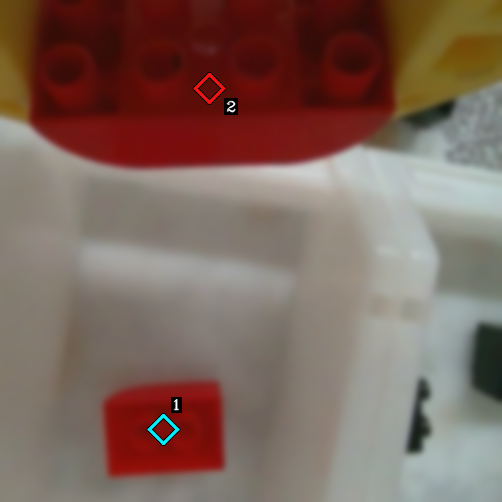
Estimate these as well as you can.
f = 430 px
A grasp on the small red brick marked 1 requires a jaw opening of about 2 inches.
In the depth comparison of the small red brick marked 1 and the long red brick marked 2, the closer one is the long red brick.
